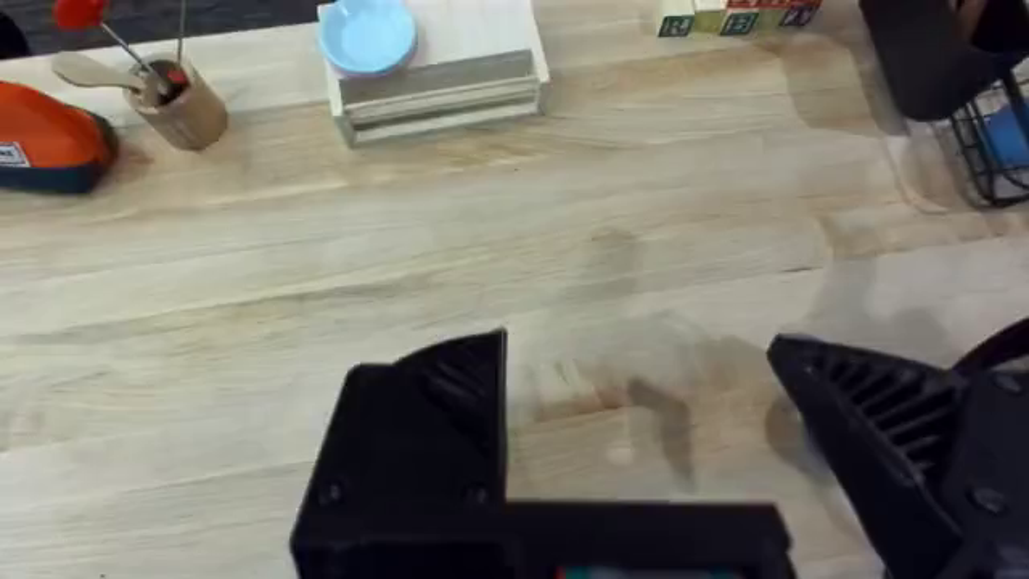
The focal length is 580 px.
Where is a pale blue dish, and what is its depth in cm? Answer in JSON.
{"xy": [368, 37], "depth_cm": 48.7}
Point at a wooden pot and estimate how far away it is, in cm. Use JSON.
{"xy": [182, 106], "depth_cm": 48.3}
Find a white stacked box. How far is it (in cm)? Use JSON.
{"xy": [438, 79], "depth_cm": 50.6}
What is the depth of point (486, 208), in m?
0.520
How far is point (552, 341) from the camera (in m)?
0.488
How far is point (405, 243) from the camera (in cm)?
51.0
